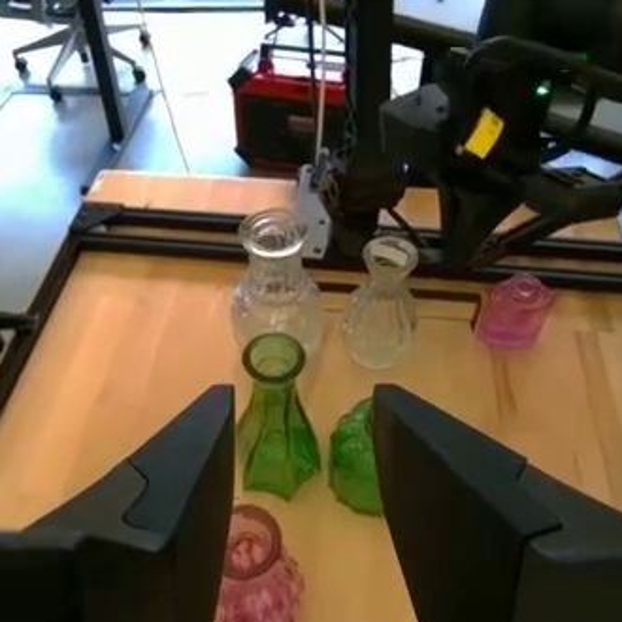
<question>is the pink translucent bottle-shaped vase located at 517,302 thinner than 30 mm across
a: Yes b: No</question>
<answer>b</answer>
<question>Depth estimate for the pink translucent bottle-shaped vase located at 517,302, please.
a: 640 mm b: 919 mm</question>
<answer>a</answer>
